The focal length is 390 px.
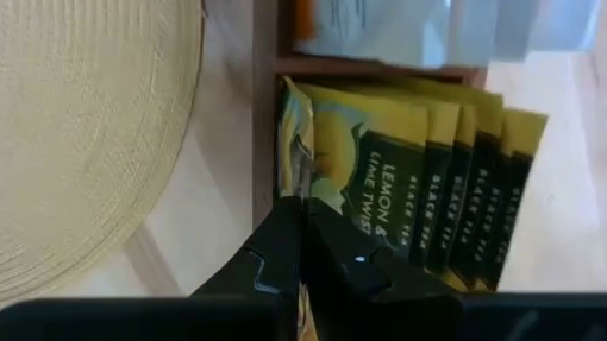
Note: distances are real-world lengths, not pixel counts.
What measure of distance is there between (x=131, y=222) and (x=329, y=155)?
120 millimetres

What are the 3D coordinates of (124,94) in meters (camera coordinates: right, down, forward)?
(-0.085, -0.036, 0.176)

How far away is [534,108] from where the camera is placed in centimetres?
19.0

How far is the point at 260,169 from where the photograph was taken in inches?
7.54

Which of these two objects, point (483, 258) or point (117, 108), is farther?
point (117, 108)

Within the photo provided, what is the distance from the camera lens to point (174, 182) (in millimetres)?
192

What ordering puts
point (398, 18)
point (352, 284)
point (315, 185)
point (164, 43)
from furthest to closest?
point (164, 43) > point (315, 185) > point (398, 18) > point (352, 284)

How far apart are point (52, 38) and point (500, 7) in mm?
178

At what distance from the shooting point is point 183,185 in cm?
19.3

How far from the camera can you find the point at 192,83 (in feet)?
0.578

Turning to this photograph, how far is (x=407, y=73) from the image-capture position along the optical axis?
14.4 cm

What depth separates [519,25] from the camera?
0.103 metres

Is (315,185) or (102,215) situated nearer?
(315,185)

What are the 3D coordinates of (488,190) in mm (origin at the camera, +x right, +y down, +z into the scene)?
(53, 6, 118)

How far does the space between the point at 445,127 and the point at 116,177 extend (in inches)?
6.11

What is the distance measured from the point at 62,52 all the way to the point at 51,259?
0.370 ft

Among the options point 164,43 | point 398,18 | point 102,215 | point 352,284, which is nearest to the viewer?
point 352,284

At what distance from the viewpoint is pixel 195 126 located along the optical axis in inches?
7.21

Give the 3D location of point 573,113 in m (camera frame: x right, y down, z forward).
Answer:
(0.126, -0.027, 0.191)

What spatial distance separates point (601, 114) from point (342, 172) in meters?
0.141

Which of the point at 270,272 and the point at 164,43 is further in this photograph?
the point at 164,43

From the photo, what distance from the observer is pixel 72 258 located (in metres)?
0.203

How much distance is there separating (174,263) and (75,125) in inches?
3.45
